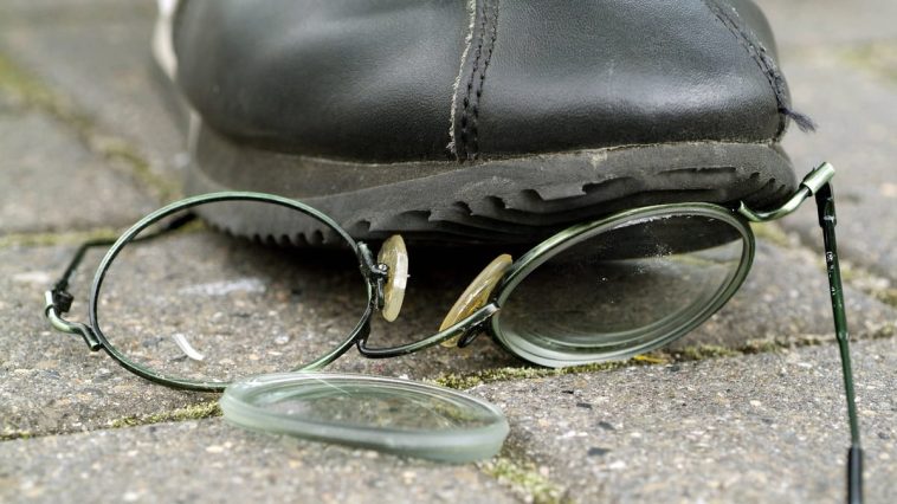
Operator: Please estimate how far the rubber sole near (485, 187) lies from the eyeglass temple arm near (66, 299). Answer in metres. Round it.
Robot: It comes to 0.08 metres.
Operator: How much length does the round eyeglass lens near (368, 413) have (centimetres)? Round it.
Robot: Roughly 5 centimetres.
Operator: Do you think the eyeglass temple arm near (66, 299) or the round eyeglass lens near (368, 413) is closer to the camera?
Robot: It looks like the round eyeglass lens is nearer.
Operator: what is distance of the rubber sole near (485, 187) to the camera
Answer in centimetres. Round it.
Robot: The depth is 27 centimetres.
